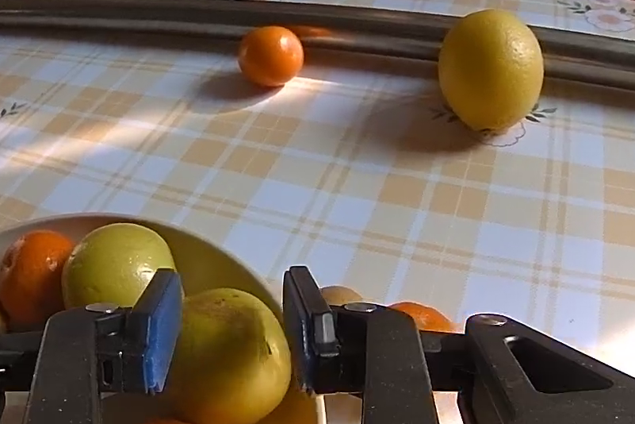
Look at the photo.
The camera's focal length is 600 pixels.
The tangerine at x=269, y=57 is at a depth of 13 inches.
